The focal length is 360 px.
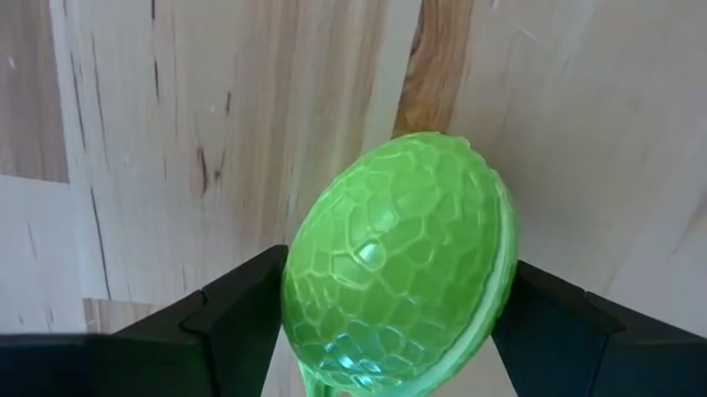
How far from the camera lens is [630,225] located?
0.12 m

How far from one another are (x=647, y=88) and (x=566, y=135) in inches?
0.97

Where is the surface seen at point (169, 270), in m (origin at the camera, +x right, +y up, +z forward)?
(-0.060, -0.022, 0.114)

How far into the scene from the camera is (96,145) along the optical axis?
0.10 meters

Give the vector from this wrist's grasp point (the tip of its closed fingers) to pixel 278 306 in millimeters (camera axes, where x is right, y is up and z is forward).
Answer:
(-30, -8, -17)

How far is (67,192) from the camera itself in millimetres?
102

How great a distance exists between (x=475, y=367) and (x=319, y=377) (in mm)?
78

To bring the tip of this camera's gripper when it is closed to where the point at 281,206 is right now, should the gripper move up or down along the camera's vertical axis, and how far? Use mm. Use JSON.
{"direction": "up", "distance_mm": 18}

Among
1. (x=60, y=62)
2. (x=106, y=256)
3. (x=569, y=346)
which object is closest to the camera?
(x=569, y=346)

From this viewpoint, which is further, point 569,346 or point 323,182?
point 323,182

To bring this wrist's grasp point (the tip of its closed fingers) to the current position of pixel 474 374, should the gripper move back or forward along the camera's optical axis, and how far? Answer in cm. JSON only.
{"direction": "forward", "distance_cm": 2.8}

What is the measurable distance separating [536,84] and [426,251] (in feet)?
0.20

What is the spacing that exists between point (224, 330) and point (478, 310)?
1.97 inches

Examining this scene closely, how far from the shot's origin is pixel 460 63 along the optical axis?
95 millimetres

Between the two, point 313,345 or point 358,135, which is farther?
point 358,135

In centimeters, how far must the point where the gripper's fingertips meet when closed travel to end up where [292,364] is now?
5.6

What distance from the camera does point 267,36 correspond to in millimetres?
90

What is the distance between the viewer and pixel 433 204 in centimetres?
7.2

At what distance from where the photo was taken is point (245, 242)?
0.11 meters

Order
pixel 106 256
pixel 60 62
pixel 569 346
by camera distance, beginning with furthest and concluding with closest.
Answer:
1. pixel 106 256
2. pixel 60 62
3. pixel 569 346

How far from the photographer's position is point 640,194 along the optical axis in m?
0.11

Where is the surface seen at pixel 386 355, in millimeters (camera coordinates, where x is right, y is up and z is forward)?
(6, -32, 74)

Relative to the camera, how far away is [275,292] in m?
0.09

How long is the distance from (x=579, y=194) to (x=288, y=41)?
9.7 cm

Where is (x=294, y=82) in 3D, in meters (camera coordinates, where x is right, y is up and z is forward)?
(-0.016, 0.032, 0.094)

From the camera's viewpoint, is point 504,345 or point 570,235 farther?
point 570,235
